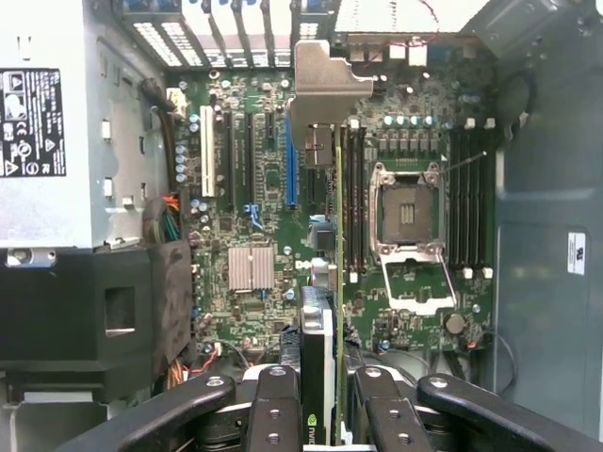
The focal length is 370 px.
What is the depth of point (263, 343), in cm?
37.9
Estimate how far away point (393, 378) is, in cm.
10.5
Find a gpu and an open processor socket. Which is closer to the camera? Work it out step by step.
Gpu: at (319, 354), depth ~ 12.3 cm
Open processor socket: at (408, 211), depth ~ 37.4 cm
Depths: 12.3 < 37.4
Closer to the camera: gpu
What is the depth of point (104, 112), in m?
0.245
